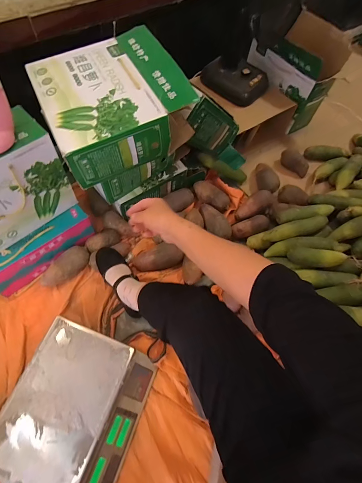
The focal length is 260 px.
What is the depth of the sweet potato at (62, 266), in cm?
83.9
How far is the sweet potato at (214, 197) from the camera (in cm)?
98.6
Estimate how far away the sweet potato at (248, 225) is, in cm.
93.5
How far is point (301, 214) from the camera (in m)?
0.880
